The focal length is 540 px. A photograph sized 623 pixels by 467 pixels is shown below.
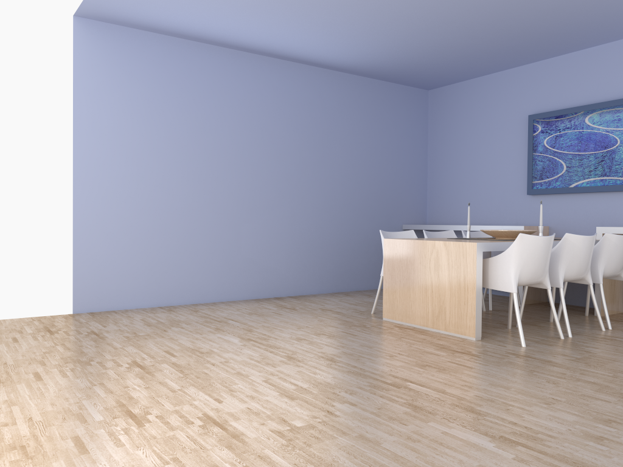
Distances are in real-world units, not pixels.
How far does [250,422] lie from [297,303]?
3.43 metres

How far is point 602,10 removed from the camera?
4.62 meters

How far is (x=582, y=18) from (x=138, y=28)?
409 cm

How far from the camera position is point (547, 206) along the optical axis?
600 cm

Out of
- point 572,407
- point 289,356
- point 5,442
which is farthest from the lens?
point 289,356

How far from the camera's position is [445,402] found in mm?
2565

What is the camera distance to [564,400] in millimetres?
2618

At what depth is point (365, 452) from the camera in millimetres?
1998

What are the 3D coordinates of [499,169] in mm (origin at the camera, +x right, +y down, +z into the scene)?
(2271, -767, 6507)

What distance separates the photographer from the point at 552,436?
2164mm

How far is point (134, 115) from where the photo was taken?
17.0 feet

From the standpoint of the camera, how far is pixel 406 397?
2.63 metres

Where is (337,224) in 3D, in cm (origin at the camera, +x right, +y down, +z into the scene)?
(32, -11, 660)

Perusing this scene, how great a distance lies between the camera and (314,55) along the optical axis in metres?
5.93

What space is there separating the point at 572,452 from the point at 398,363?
52.2 inches

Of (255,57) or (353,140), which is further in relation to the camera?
(353,140)

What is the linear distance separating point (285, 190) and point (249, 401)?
383 cm

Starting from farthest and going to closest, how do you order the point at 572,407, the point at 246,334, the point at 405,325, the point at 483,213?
the point at 483,213 → the point at 405,325 → the point at 246,334 → the point at 572,407

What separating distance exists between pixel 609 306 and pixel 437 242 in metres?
2.16

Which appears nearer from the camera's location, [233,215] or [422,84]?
[233,215]

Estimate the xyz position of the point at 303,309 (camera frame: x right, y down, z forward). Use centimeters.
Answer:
(-7, 75, 527)

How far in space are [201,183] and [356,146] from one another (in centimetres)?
214

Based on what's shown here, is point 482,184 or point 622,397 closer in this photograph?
point 622,397
